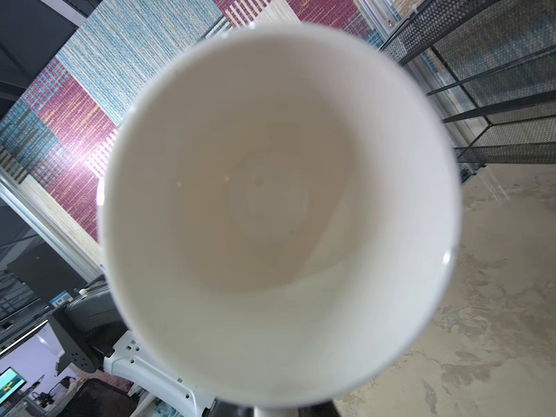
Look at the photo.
Q: i need the depth for the point at (x=487, y=190)
A: About 540 millimetres
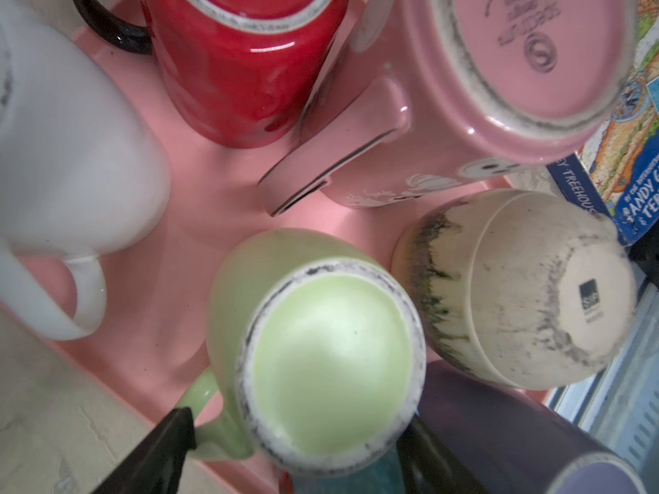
Q: i need the depth for the point at (x=619, y=221)
A: About 254 millimetres
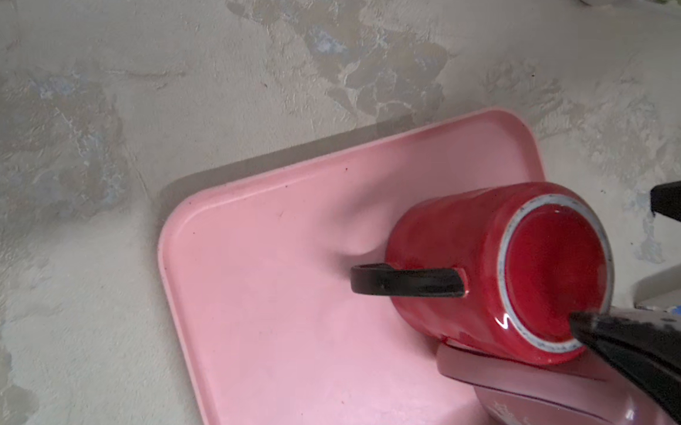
Q: i need the depth for the point at (x=553, y=92)
A: About 334 millimetres
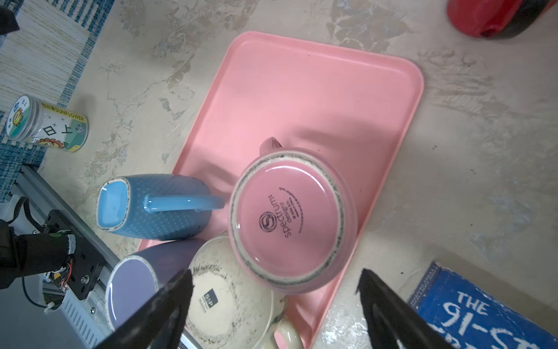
Q: i need the depth for the point at (x=83, y=89)
A: About 460 millimetres
